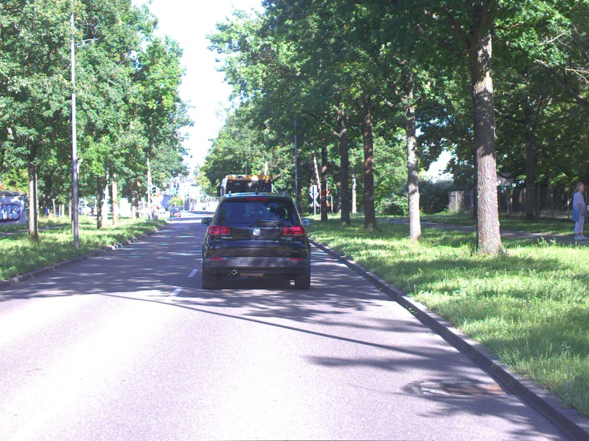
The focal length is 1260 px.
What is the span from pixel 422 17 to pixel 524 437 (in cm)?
1554

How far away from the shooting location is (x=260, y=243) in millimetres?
20273

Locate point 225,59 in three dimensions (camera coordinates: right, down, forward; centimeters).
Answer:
(-275, -640, 5044)

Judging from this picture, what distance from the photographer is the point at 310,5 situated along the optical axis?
116 feet

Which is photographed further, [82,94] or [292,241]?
[82,94]

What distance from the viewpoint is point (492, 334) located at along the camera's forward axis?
12.9 meters

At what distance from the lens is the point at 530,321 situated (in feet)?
45.1

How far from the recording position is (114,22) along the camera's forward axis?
4561 cm

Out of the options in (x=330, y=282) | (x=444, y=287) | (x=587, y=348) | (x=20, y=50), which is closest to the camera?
(x=587, y=348)

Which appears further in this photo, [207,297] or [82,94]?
[82,94]

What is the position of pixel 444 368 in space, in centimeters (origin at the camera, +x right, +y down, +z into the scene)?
(140, 137, 1174)

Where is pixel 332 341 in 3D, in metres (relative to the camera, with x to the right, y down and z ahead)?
(0.42, 1.31, 13.78)

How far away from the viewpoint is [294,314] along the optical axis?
17.1 m

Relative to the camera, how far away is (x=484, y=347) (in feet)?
40.9

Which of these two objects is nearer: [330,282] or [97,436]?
[97,436]

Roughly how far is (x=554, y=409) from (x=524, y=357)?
1.94 meters

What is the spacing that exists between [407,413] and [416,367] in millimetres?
2497

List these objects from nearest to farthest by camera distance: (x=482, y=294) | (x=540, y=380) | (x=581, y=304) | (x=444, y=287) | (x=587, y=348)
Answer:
1. (x=540, y=380)
2. (x=587, y=348)
3. (x=581, y=304)
4. (x=482, y=294)
5. (x=444, y=287)

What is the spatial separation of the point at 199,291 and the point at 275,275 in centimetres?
139

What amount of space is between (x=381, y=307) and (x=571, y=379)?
8.87m

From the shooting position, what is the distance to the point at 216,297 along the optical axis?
1996 cm

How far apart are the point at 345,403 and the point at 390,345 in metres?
3.96

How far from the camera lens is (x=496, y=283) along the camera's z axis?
18.8m
